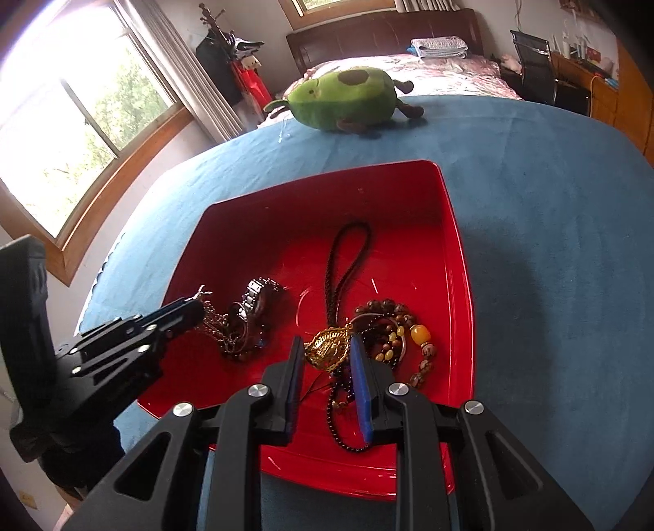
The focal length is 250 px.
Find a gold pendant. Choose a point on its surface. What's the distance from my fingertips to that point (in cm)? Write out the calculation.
Where the fingertips would meet: at (329, 346), depth ≈ 12.9 cm
Gold pendant: at (328, 349), depth ≈ 12.5 cm
Ahead = object depth - fingertip depth = 12.5 - 12.9 = -0.4 cm
Right of the fingertips ≈ -0.1 cm
Down from the fingertips ≈ 0.0 cm
Total distance = sqrt(ahead^2 + right^2 + down^2) = sqrt((-0.4)^2 + (-0.1)^2 + 0.0^2) = 0.4 cm
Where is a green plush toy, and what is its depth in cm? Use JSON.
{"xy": [352, 100], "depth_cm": 30.3}
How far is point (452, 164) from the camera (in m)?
0.25
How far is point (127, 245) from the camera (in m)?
0.50
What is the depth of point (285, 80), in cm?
197.3
